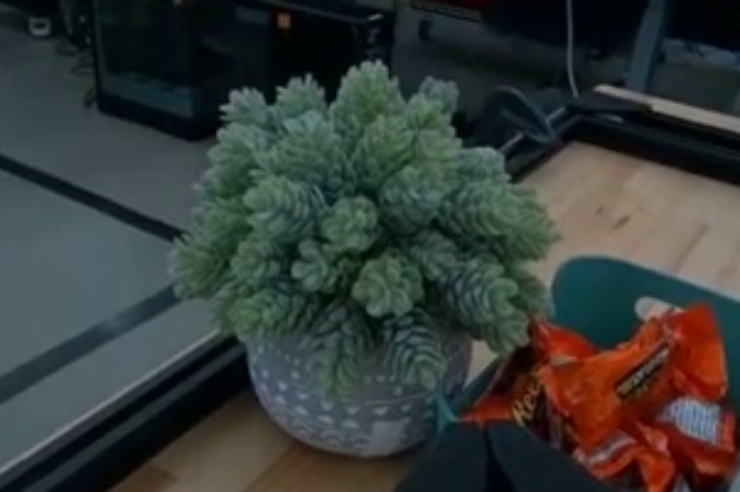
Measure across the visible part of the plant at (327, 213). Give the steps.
True span: about 13.4 cm
Edges: (207, 171), (547, 292)
Span in the image = sqrt((547 - 207)^2 + (292 - 171)^2) = 361 px
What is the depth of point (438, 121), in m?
0.296
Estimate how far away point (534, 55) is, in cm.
374.5
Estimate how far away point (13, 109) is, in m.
2.867
